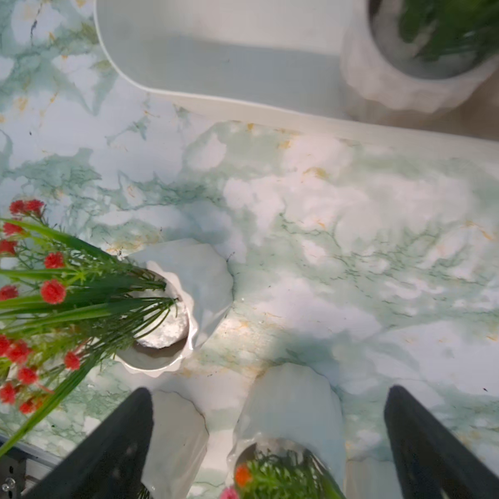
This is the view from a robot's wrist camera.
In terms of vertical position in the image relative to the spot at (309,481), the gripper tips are further up.
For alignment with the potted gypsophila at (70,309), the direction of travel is left.
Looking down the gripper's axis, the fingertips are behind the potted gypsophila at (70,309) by 6 cm.
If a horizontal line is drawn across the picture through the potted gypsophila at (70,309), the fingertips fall below it.
